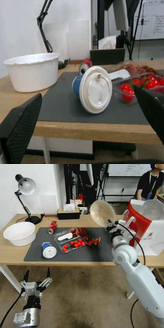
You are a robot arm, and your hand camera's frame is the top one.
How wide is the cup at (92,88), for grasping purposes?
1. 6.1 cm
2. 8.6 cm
2. 8.6 cm
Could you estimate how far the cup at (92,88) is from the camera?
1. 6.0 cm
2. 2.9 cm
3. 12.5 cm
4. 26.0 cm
4. 26.0 cm
